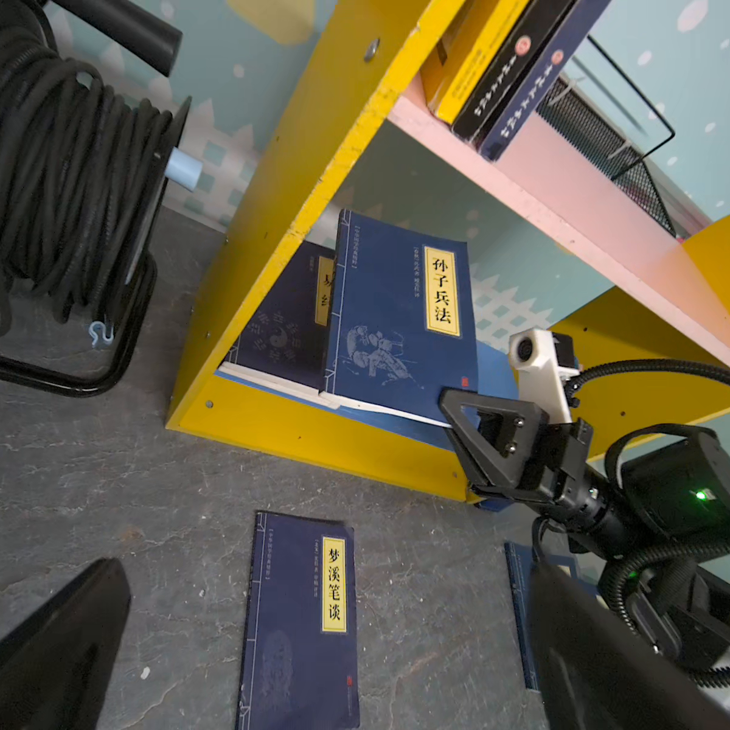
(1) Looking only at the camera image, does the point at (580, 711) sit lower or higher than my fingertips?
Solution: lower
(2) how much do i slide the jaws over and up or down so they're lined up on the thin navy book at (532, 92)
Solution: right by 99 millimetres and up by 104 millimetres
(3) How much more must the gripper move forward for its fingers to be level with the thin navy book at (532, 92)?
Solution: 160 millimetres
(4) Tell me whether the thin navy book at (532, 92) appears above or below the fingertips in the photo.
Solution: above
